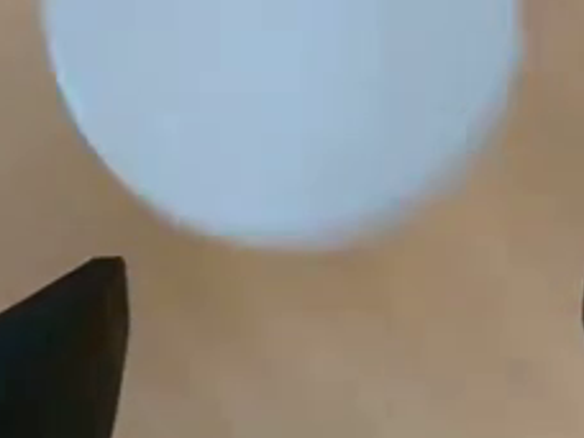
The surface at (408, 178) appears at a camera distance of eight centimetres.
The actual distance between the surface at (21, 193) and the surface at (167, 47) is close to eight centimetres.
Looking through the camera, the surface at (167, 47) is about eight centimetres away.
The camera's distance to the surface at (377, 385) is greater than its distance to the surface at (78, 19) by seven centimetres.
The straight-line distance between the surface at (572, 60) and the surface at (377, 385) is seven centimetres.
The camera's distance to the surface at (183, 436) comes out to fifteen centimetres.
